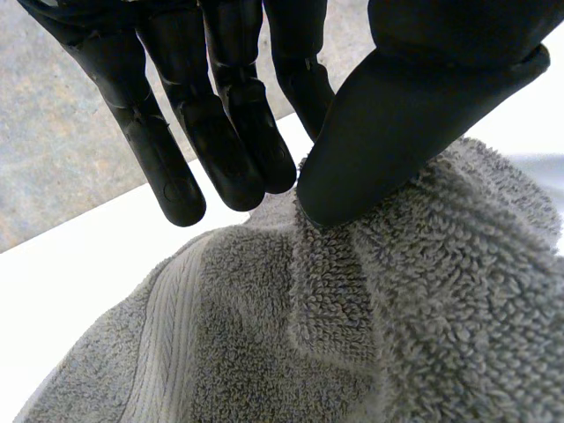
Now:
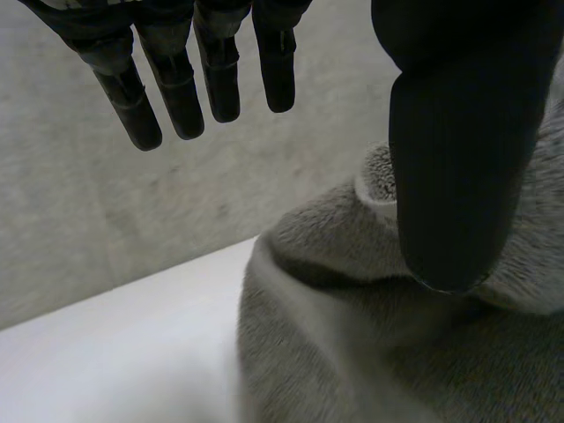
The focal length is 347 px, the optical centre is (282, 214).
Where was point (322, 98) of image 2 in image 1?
out of view
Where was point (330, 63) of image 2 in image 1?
out of view
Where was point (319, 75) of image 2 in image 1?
out of view
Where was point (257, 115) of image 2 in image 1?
out of view
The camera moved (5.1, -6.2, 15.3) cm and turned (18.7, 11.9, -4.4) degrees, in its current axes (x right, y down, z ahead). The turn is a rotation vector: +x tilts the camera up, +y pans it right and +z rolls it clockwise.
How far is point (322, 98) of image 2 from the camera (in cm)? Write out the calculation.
Same point in image 1: out of view, so can't triangulate
Estimated depth ≈ 81.1 cm
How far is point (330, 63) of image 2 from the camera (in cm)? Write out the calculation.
Same point in image 1: out of view, so can't triangulate
Estimated depth ≈ 81.5 cm
